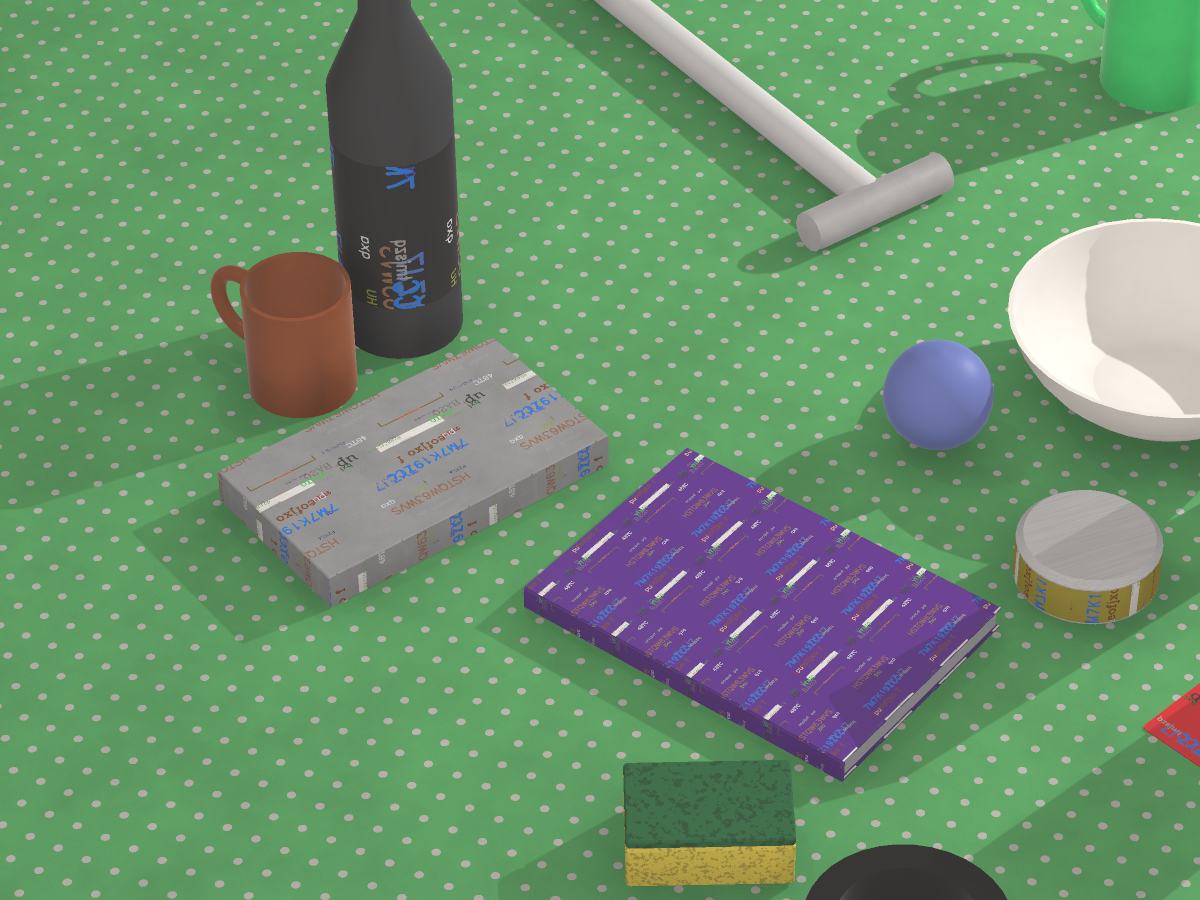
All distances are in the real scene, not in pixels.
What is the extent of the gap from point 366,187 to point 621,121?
319 millimetres

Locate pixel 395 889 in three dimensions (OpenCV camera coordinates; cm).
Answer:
(-11.0, 23.6, 195.8)

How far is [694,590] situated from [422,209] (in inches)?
11.83

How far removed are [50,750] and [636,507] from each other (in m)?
0.375

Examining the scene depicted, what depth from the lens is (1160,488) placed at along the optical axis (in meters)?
2.191

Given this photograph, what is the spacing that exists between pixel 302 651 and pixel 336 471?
0.130 meters

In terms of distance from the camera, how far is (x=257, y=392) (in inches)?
88.64

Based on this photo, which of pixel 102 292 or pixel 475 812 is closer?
pixel 475 812

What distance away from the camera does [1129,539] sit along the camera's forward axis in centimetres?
210.6

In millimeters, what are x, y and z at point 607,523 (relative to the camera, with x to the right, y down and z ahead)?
(4, 43, 2151)

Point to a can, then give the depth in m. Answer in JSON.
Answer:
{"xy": [1087, 557], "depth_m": 2.095}

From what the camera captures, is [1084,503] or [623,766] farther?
[1084,503]

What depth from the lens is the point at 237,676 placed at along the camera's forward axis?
2.080m

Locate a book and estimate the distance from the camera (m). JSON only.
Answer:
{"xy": [763, 612], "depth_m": 2.093}

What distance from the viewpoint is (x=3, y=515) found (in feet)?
7.168

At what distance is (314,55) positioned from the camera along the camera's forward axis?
253.8 centimetres

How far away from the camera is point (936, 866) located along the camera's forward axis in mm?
1901

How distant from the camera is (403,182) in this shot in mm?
2200

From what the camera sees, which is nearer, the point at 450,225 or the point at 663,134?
the point at 450,225
